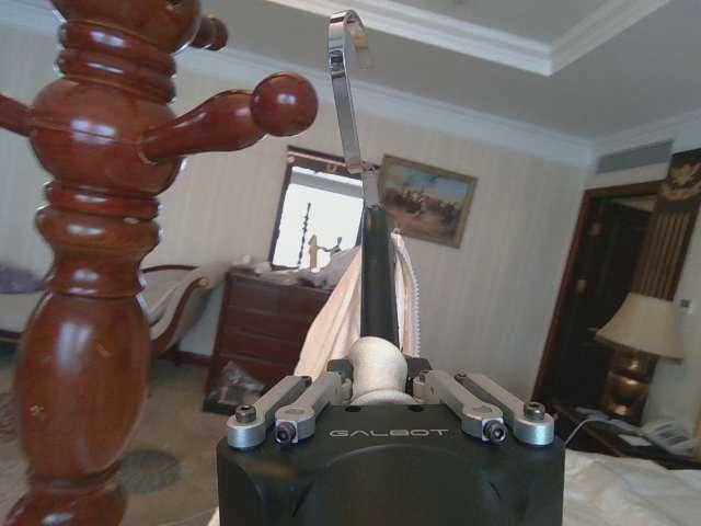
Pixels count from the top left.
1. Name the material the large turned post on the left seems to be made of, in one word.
Wood
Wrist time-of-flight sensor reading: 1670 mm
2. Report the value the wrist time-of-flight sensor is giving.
1670 mm
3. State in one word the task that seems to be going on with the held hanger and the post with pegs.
Hanging
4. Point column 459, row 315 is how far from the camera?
372cm
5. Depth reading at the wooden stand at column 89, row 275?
26cm
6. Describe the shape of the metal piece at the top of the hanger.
A curved hook
